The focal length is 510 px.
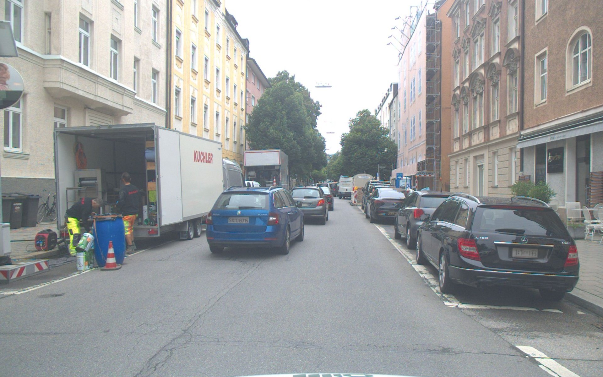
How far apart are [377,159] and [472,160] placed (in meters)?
34.7

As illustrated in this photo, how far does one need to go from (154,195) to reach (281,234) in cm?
532

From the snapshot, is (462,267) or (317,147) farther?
(317,147)

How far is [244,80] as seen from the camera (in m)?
57.9

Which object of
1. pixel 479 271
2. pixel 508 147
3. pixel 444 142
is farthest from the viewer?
pixel 444 142

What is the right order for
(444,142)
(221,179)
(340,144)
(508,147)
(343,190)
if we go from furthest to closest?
(340,144) > (343,190) > (444,142) > (508,147) > (221,179)

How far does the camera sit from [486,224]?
22.8 feet

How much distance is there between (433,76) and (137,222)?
1436 inches

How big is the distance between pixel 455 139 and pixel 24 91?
105 ft

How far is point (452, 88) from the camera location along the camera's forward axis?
37.9 metres

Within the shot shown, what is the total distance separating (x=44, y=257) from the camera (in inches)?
446

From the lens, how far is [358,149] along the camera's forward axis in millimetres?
66867

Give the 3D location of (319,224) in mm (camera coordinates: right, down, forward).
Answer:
(496, 1463, 19815)

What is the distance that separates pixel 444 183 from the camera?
41577 mm

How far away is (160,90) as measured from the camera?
102 feet

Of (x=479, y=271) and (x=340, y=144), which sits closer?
(x=479, y=271)

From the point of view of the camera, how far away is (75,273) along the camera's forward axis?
9.33m

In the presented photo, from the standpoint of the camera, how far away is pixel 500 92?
26.6 meters

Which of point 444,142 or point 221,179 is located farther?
point 444,142

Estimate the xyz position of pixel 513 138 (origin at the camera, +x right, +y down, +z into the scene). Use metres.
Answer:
(10.07, -2.17, 24.71)

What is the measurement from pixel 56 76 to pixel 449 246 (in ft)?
55.5

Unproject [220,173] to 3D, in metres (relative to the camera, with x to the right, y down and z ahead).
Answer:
(-2.95, -0.38, 17.36)

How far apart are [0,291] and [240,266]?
3.97 meters
